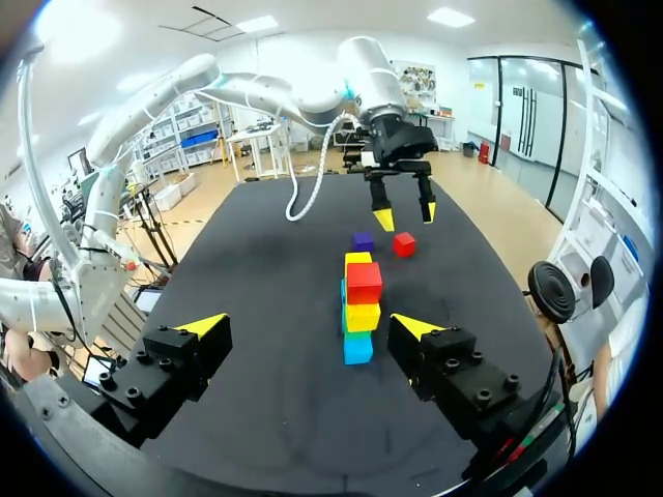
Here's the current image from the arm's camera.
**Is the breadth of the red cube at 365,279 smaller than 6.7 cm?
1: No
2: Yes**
2

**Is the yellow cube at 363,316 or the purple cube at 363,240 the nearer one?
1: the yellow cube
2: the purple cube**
1

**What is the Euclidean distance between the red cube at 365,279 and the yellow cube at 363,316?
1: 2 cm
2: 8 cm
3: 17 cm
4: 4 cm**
4

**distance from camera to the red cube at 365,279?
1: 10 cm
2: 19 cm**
2

